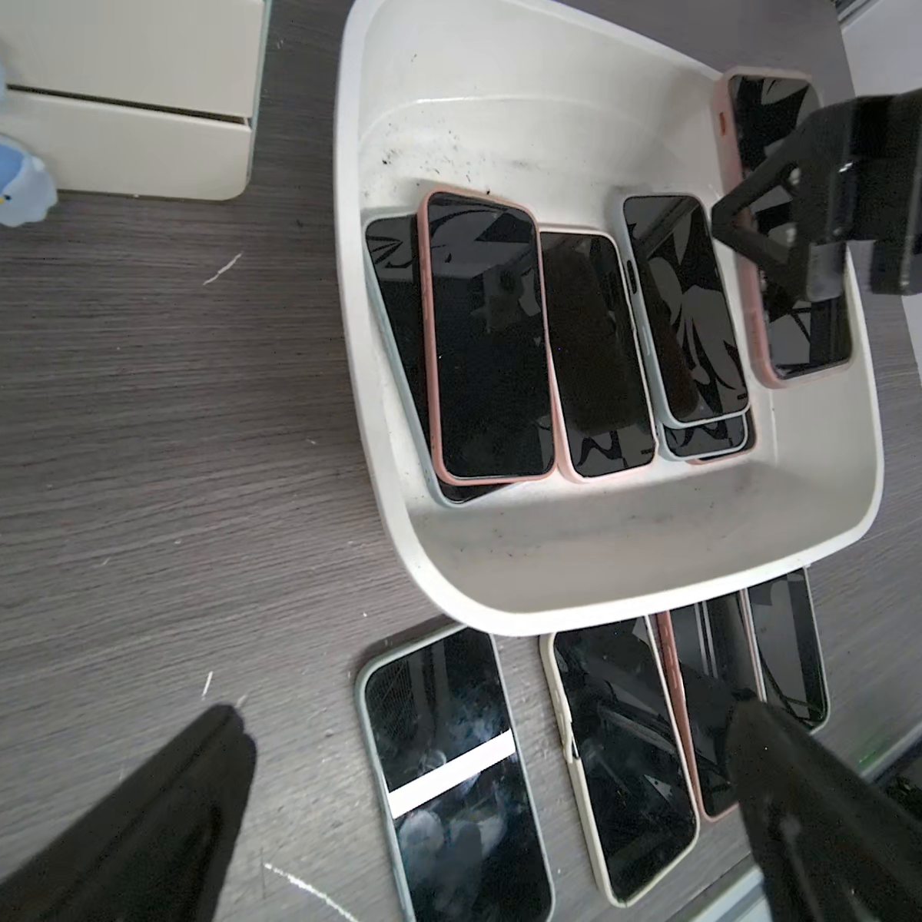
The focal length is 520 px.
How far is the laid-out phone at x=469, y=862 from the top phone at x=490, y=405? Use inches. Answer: 8.4 in
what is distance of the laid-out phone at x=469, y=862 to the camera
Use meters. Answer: 0.251 m
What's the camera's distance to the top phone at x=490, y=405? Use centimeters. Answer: 27.6 cm
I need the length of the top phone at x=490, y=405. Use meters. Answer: 0.148 m
